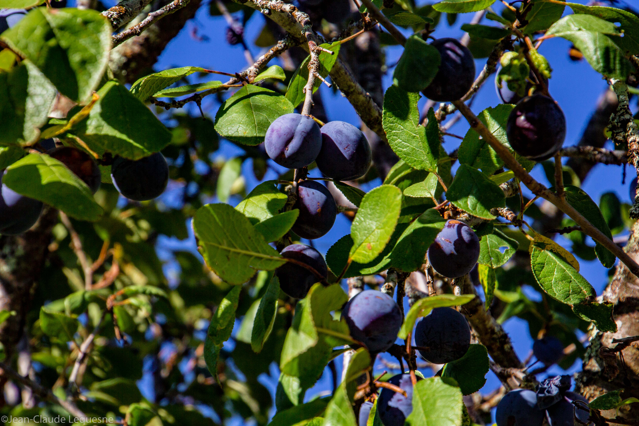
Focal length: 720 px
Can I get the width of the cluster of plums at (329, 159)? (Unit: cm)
5.1 cm
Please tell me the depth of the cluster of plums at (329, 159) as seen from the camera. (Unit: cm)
38.0 cm
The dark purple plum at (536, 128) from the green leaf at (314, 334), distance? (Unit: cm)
13.4 cm
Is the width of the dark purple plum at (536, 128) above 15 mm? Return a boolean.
true
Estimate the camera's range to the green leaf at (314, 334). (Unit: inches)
10.5 in
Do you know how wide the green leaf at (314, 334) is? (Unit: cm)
2.5 cm
